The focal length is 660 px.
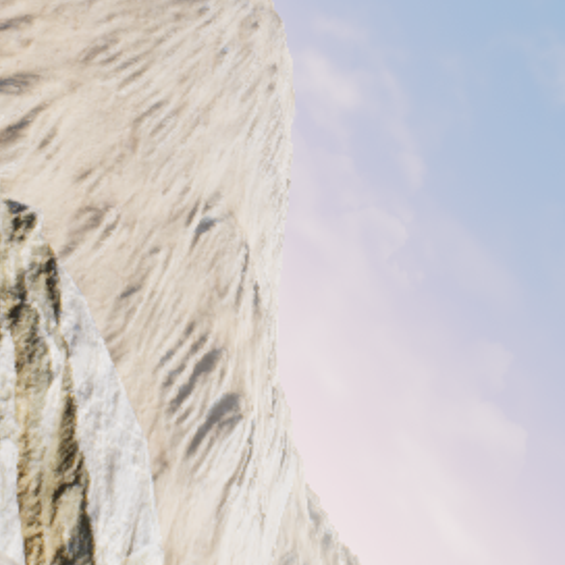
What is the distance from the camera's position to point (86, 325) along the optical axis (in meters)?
18.8

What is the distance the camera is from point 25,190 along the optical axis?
36250 millimetres

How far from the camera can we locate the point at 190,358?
46.2 meters

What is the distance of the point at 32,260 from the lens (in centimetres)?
1802

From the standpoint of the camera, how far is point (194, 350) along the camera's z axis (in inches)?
1855

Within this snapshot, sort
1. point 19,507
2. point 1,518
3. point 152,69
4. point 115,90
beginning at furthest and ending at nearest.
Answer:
point 152,69, point 115,90, point 19,507, point 1,518

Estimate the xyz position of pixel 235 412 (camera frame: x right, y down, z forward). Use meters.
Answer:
(-2.85, 7.99, 47.71)

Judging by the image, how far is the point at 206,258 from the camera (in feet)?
175

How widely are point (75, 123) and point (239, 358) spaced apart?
21.4 meters

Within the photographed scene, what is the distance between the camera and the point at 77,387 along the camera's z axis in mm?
17758

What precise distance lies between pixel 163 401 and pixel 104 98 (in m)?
19.8

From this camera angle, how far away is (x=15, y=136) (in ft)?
115

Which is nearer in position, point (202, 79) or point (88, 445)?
point (88, 445)

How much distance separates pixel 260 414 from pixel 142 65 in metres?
28.1

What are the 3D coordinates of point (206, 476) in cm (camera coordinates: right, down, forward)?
(-419, 1087, 4367)

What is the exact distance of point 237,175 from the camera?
66.2 metres

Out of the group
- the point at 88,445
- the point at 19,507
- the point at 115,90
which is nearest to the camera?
the point at 19,507

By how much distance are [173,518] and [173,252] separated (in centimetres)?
1730

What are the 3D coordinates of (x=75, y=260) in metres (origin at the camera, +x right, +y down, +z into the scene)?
(-11.10, -1.69, 38.92)

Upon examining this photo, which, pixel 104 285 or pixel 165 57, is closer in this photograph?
pixel 104 285

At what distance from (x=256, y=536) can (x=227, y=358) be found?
14486 mm

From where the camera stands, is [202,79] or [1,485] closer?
[1,485]

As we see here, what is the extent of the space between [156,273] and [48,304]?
2846 centimetres
